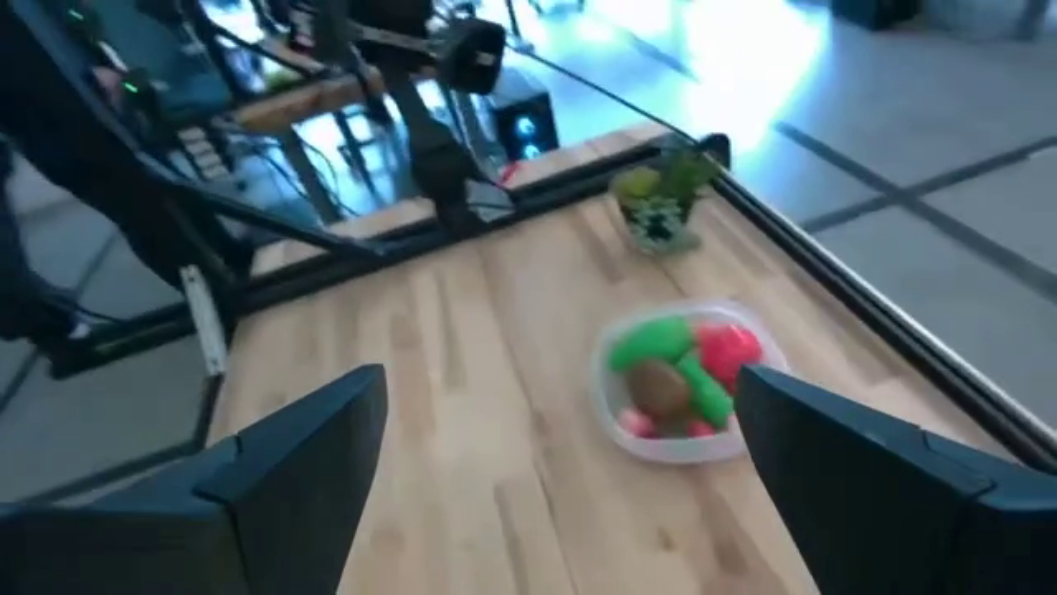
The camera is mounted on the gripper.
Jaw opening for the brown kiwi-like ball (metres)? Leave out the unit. 0.049
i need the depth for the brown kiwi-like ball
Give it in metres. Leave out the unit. 0.485
